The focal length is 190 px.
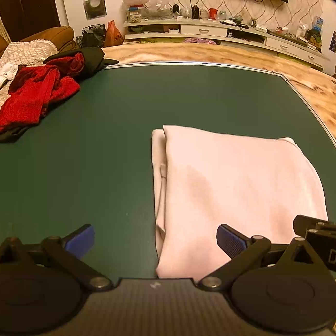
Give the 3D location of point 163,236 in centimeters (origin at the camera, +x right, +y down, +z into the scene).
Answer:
(-0.4, 7.3, 19.8)

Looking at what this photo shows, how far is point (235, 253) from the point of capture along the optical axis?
0.341ft

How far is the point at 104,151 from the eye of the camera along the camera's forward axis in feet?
0.93

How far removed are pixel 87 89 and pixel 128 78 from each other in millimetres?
102

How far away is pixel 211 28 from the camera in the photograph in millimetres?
1507

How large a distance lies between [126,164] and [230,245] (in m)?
0.20

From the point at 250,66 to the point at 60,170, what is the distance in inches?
24.39

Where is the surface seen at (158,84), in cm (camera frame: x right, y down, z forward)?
(-2.0, -18.9, 40.5)

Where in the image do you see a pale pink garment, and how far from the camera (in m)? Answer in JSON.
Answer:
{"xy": [231, 180], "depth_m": 0.222}

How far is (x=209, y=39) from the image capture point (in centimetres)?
159.9

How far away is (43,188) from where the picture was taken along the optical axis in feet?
0.80

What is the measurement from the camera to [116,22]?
5.171 ft

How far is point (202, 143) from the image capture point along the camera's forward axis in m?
0.25

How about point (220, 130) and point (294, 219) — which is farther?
point (220, 130)

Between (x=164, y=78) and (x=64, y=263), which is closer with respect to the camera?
(x=64, y=263)

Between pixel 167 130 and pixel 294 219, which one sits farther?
pixel 167 130

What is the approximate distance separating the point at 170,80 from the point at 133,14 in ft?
5.67

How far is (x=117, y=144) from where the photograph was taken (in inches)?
11.51
